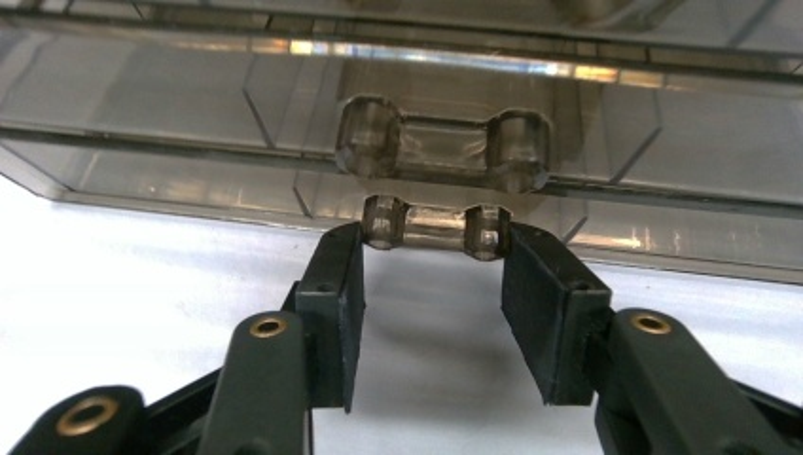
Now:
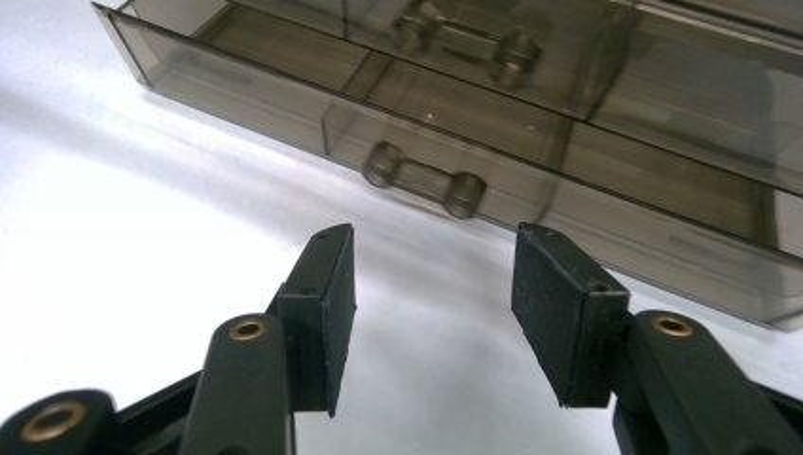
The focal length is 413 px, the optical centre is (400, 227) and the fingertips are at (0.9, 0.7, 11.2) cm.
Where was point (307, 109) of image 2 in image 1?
[271, 184]
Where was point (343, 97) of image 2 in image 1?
[309, 163]
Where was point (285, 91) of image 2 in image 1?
[235, 172]
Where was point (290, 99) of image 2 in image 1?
[245, 176]
